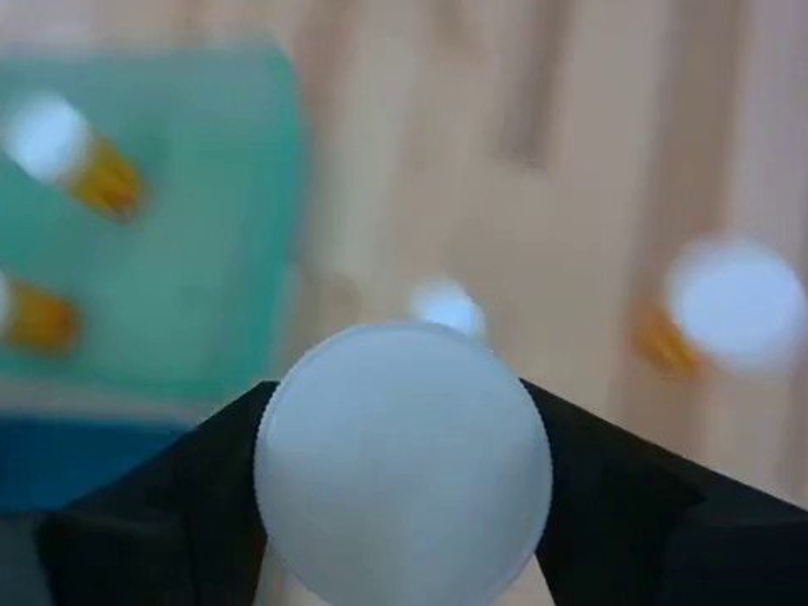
(1) how far to the white cap located at (403,463) from the fingertips
Solution: approx. 31 millimeters
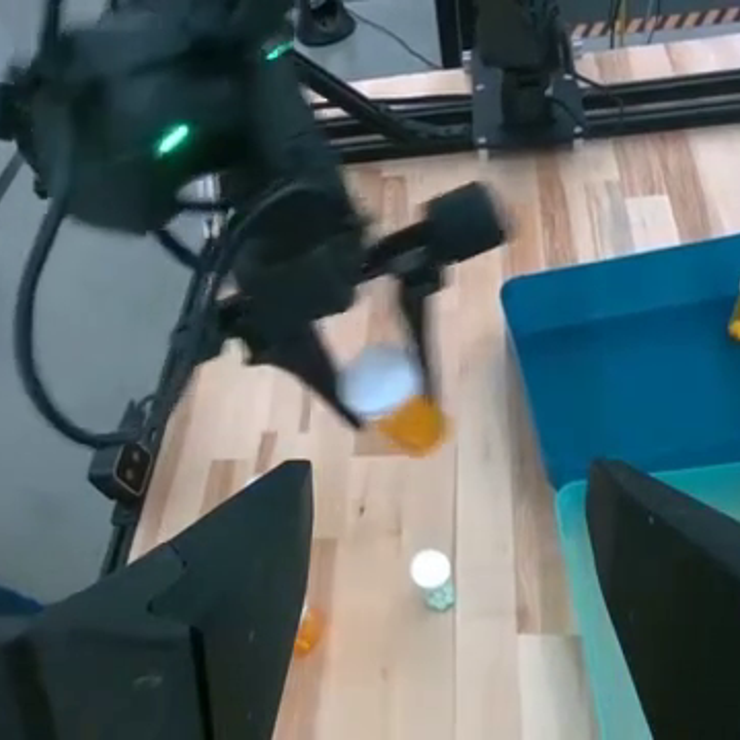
(2) how far to the white cap located at (397,401) from the fingertips
Solution: approx. 249 millimeters
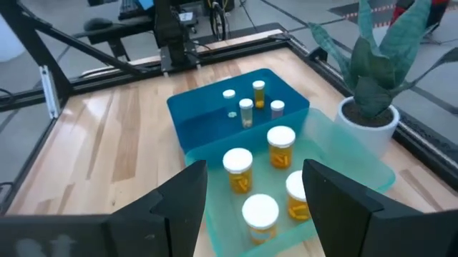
(3) how far to the green bin located at (351,150) from the fingertips
Solution: approx. 327 millimeters
